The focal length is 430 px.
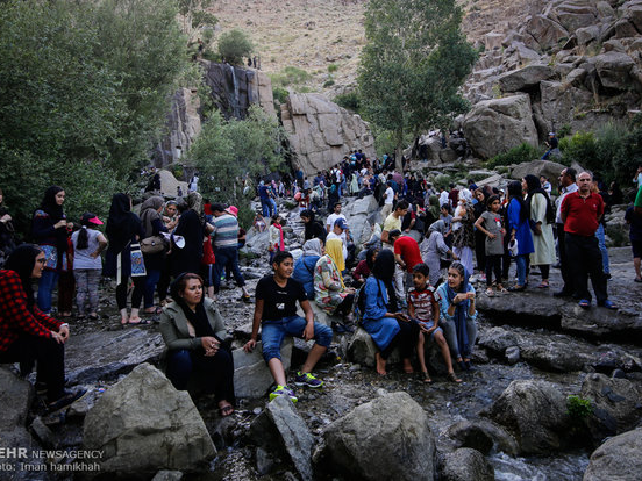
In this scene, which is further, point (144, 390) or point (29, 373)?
point (29, 373)

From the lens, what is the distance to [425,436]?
3.54 metres

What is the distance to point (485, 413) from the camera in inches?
181

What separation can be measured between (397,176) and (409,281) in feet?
37.2

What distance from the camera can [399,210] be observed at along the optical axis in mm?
8201

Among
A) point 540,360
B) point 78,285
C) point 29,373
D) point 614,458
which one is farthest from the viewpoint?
point 78,285

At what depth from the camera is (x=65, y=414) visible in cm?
416

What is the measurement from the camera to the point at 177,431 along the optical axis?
3.58 meters

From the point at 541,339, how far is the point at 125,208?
268 inches

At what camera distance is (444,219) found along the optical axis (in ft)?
35.1

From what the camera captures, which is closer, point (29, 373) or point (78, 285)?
point (29, 373)

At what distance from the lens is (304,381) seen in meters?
5.09

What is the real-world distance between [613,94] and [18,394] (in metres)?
29.2

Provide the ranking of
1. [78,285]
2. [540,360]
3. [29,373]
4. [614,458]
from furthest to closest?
[78,285] → [540,360] → [29,373] → [614,458]

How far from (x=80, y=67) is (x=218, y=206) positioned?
5.73 meters

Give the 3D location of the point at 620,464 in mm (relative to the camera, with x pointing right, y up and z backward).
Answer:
(2204, -1647, -3135)

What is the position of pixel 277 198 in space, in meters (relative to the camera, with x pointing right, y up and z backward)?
(-2.87, 2.81, -28.88)

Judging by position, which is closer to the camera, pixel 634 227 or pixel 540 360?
pixel 540 360

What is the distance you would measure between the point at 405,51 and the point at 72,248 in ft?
93.8

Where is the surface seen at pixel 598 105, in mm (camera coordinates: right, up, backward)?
(15701, 7666, -24149)

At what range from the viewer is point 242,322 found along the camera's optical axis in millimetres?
7619

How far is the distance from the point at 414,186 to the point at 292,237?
680cm

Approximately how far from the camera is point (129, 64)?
52.1 ft
